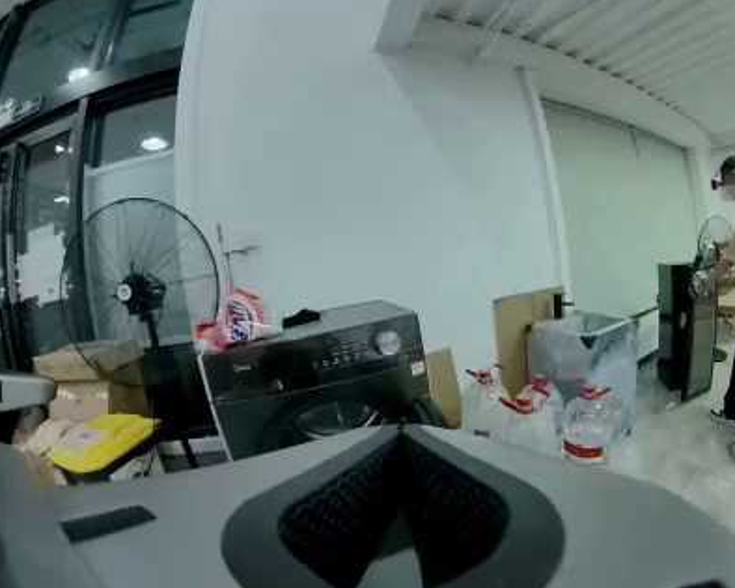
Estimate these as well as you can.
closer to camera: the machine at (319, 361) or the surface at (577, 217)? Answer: the machine at (319, 361)
